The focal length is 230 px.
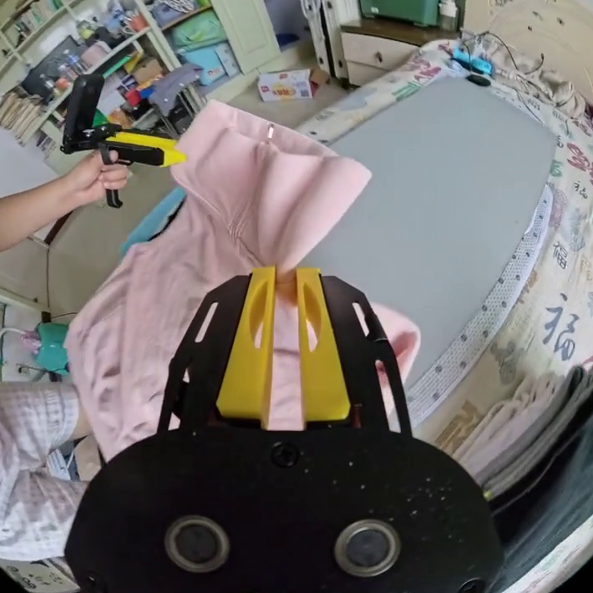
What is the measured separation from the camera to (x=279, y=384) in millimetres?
319

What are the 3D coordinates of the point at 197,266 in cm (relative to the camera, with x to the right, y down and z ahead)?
(-17.9, -5.3, 39.7)

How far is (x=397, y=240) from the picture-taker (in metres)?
0.344

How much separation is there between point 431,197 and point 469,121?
322 mm

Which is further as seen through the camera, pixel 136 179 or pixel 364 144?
pixel 136 179

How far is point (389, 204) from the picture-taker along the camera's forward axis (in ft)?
1.200

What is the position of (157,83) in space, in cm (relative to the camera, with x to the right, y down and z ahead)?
(-72.6, -110.0, 75.5)

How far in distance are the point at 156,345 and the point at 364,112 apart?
27.16 inches

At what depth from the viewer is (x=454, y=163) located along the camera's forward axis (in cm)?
35.9

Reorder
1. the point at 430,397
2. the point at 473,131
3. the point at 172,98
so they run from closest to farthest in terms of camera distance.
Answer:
the point at 430,397 → the point at 473,131 → the point at 172,98

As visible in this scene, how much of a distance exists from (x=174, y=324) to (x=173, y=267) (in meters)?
0.112

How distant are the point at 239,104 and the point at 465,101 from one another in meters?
1.470

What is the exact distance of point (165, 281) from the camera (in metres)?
0.387

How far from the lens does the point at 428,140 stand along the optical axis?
38.8cm

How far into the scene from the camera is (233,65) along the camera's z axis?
3.776 ft

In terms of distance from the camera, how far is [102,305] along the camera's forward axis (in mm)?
407

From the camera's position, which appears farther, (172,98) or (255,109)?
(255,109)

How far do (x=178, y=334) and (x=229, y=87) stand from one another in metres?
1.811

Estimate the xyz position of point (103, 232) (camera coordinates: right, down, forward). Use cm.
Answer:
(-133.1, -41.0, 123.9)

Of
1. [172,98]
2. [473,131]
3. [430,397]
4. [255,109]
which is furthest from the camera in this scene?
[255,109]

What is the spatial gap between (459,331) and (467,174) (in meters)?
0.309

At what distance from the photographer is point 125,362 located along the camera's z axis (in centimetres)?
35.0

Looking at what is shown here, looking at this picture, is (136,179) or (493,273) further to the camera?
(136,179)
